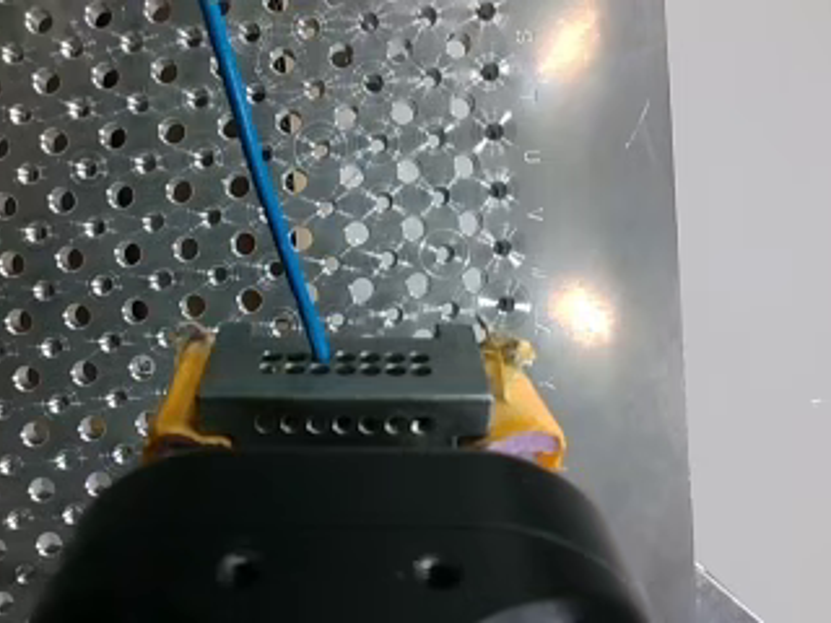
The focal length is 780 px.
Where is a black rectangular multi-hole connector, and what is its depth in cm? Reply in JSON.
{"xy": [396, 393], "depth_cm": 11.0}
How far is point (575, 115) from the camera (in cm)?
28.3
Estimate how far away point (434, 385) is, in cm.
11.2
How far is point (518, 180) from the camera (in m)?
0.28
